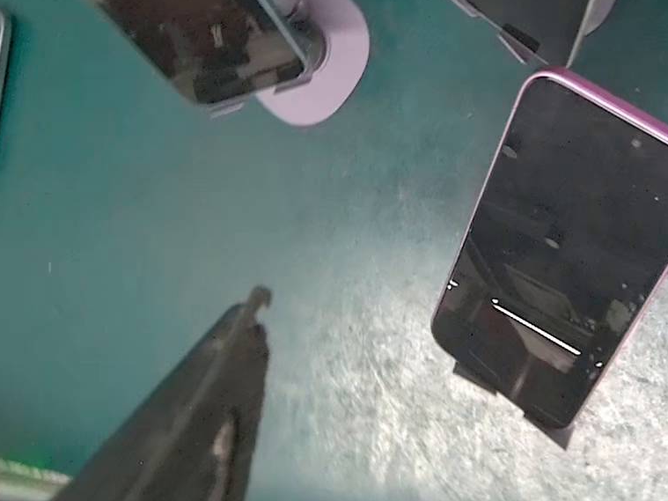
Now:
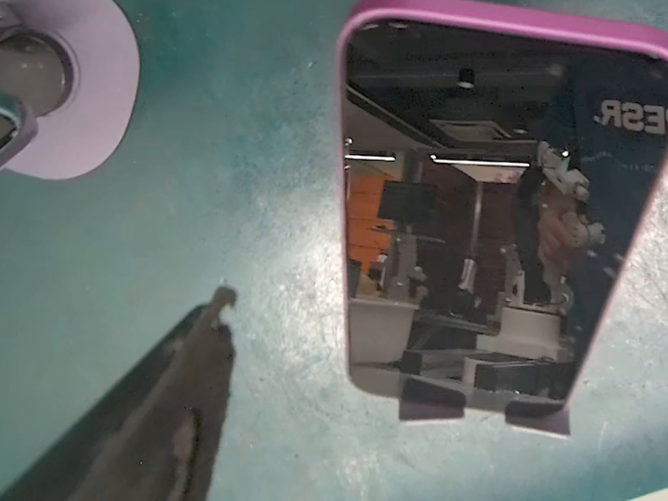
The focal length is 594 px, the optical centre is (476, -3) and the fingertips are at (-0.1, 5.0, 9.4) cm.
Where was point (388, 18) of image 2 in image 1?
[558, 79]
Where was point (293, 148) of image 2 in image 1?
[437, 168]
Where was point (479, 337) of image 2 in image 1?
[528, 332]
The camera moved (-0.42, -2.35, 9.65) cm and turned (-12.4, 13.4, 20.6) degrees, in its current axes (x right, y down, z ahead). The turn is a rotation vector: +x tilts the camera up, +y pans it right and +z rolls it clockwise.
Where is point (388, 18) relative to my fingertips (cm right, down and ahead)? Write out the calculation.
In image 1: (558, 79)
Lens distortion: small, but non-square pixels can throw off triangulation
Depth by eye ~ 10.9 cm
Right of the camera = (x - centre x) * depth / focal length = (388 - 476) * 10.9 / 594 = -1.6 cm
Down from the camera = (y - centre y) * depth / focal length = (18 - (-3)) * 10.9 / 594 = 0.4 cm
Offset = (right, down, depth) - fingertips = (-1.6, 0.4, 10.9) - (-0.1, 5.0, 9.4) = (-1.5, -4.6, 1.5) cm
Is that point where the fingertips would close? no
